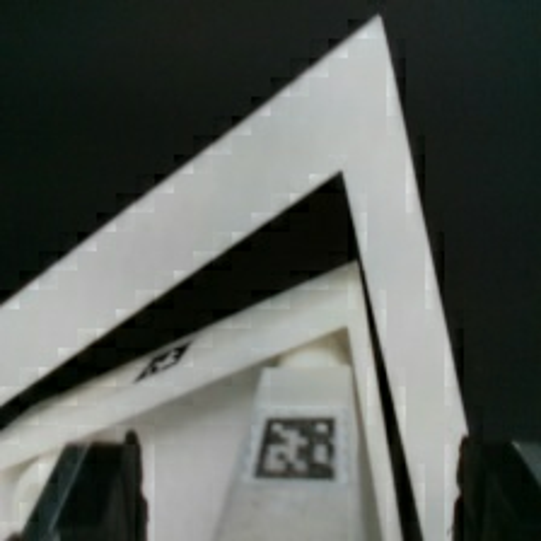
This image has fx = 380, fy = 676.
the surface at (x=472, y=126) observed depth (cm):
14.2
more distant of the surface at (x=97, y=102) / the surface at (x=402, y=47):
surface at (x=97, y=102)
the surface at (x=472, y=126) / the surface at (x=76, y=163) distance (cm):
16.4
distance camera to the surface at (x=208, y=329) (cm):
16.4
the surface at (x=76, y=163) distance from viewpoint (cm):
17.0
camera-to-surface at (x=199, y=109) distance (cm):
15.9
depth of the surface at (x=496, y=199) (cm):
14.3
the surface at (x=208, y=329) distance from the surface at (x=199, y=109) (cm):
5.2
